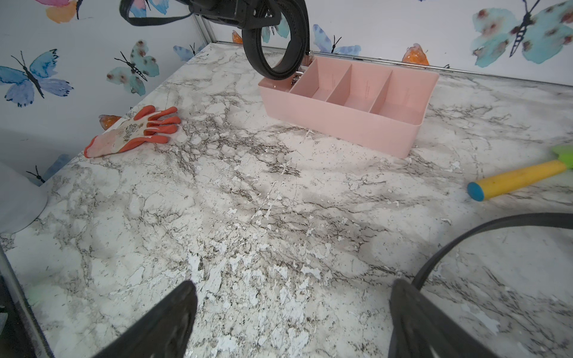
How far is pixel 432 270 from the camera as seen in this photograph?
0.791ft

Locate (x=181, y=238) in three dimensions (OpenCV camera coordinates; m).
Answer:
(-0.173, 0.092, 0.326)

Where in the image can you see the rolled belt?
(274,57)

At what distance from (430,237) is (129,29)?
0.825 metres

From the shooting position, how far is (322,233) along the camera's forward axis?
0.945 feet

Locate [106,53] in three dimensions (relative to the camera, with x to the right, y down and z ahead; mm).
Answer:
(-482, -308, 532)

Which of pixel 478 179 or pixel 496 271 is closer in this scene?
pixel 496 271

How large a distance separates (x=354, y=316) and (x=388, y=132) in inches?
9.25

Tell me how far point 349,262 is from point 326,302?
2.15 inches

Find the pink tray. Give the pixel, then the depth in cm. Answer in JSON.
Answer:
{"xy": [340, 126], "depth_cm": 34.4}

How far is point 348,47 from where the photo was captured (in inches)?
20.36

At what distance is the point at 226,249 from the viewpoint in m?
0.303

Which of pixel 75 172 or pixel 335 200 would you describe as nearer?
pixel 335 200

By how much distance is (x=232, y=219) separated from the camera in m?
0.327

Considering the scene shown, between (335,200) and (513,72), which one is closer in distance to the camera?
(335,200)

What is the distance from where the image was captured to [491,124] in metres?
0.328

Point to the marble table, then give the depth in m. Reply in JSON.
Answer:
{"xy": [248, 217], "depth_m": 0.323}

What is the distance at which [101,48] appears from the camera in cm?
52.0

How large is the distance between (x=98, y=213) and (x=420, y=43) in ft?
2.425

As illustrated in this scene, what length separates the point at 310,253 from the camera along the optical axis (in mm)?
277
